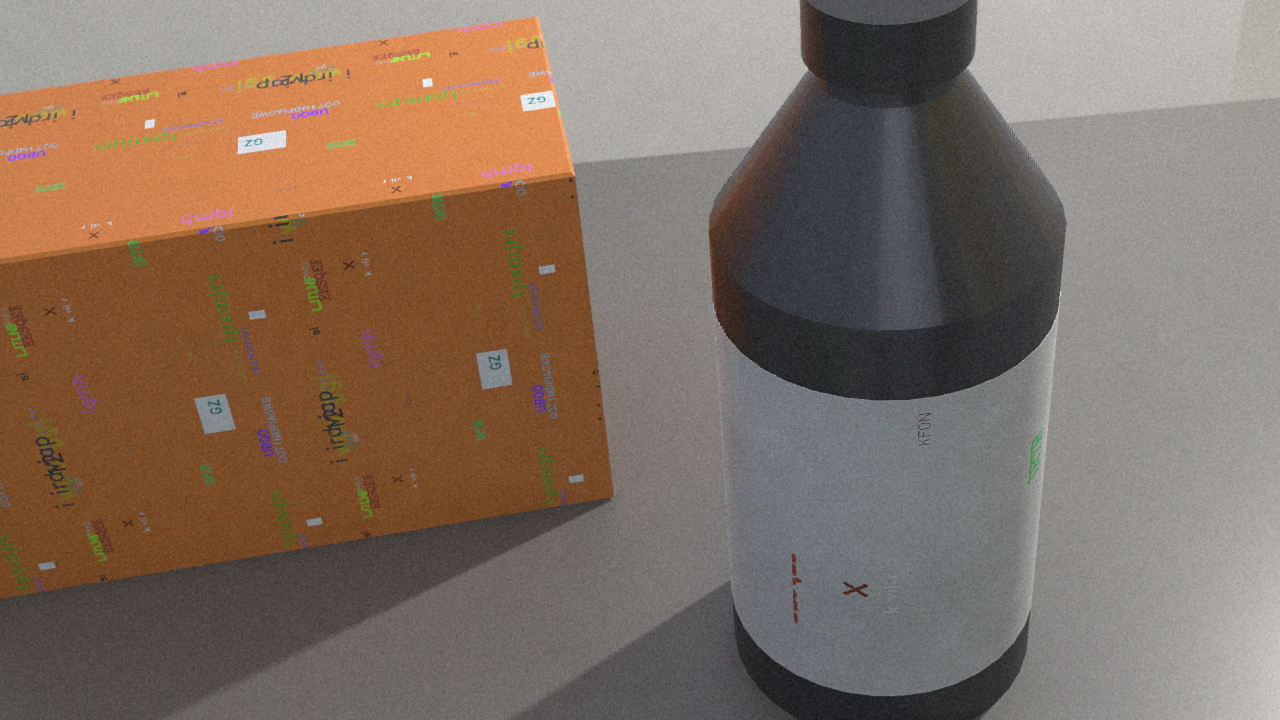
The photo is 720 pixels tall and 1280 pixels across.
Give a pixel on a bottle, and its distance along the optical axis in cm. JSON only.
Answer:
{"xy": [885, 373], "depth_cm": 31.2}

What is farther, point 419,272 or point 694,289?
point 694,289

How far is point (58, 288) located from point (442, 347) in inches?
3.29

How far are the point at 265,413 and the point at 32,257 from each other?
0.064 m

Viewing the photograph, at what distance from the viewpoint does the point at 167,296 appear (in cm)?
38.2

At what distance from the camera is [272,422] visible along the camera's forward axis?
0.409 meters

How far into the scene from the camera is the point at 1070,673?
38.8 cm

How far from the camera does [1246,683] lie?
15.05 inches

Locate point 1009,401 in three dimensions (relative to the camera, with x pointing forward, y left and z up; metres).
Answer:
(0.325, -0.068, -0.008)

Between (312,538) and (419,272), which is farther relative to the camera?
(312,538)

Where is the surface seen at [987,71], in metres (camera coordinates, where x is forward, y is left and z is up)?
(0.788, -0.154, 0.128)

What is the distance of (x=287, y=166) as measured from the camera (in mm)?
389

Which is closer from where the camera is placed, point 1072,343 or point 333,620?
point 333,620

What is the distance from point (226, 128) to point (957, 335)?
0.601ft

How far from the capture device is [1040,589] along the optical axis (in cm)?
40.7

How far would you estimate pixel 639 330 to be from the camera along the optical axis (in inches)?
19.33

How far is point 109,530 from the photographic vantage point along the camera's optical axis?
421mm

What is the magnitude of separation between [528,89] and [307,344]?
0.077 metres
